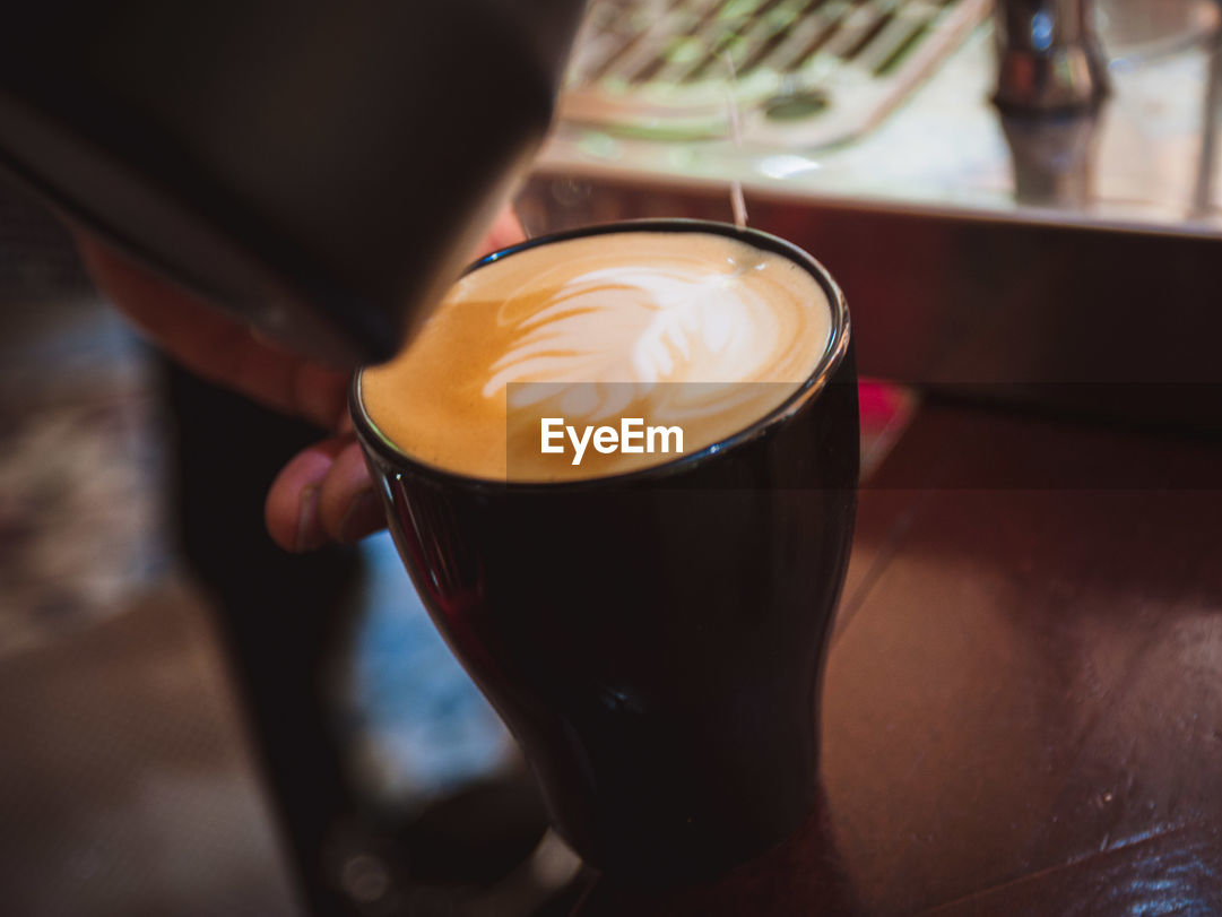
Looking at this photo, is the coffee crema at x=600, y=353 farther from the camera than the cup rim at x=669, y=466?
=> Yes.
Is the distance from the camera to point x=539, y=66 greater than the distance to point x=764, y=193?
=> No.
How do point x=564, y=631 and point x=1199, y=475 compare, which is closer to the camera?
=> Point x=564, y=631.
